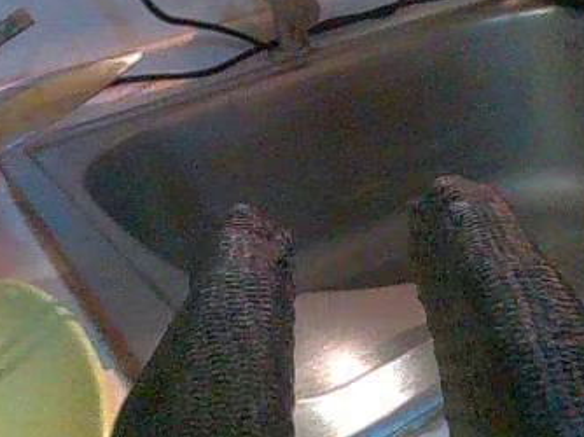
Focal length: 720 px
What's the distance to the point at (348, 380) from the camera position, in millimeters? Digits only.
170

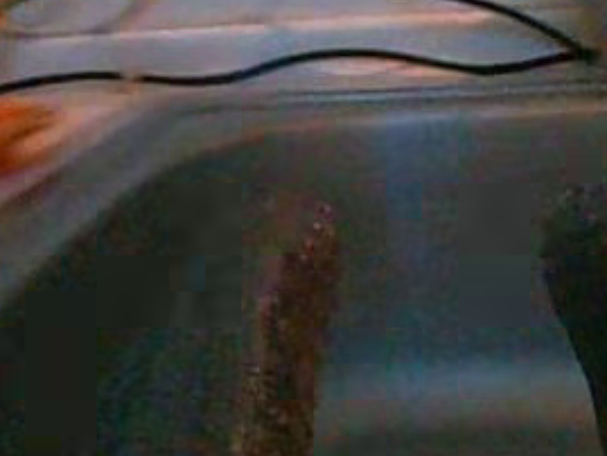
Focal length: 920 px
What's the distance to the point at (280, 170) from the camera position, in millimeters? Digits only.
465

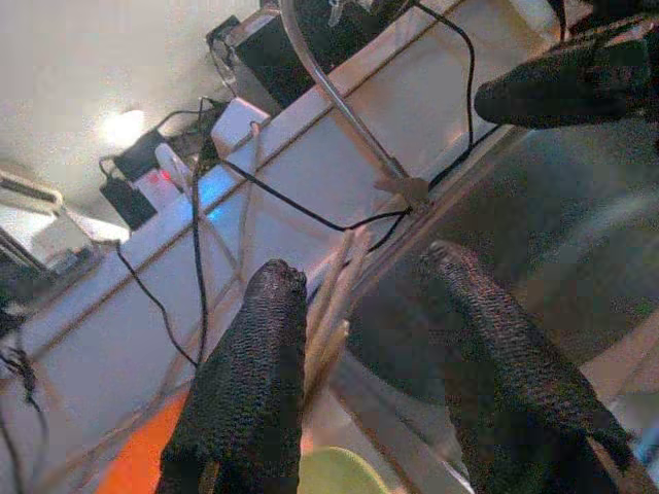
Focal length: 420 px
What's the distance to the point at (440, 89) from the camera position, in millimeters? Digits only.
652

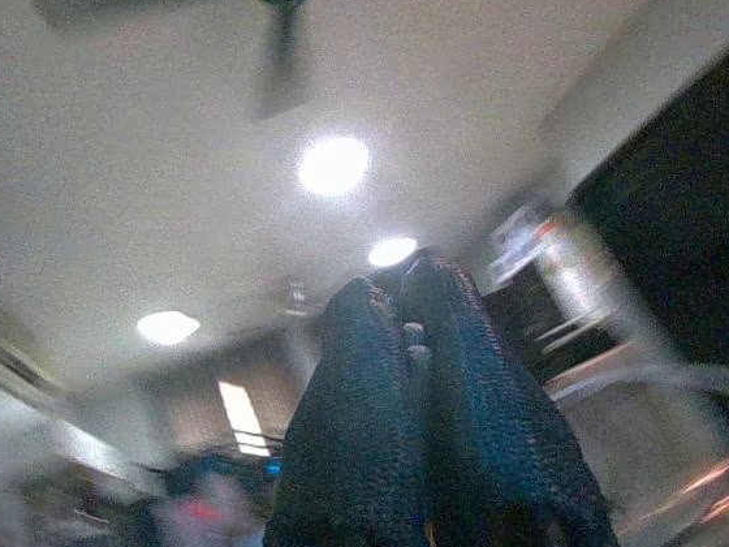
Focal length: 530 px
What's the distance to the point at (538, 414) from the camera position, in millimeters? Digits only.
62

